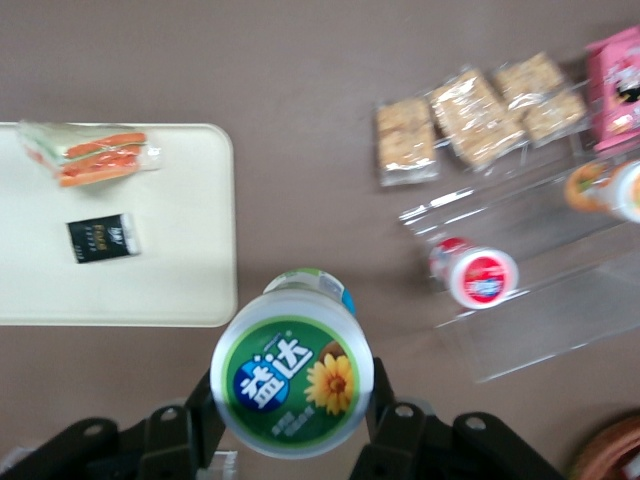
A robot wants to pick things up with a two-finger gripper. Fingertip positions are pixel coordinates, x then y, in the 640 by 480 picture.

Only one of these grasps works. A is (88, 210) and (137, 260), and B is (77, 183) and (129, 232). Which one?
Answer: A

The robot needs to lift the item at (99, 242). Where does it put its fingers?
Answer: [[101, 208], [114, 264]]

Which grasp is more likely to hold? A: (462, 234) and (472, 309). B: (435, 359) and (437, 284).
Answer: A

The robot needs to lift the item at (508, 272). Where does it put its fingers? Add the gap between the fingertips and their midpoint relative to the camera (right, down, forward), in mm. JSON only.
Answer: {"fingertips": [[447, 305], [493, 237]], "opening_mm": 78, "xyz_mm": [141, 30, 372]}

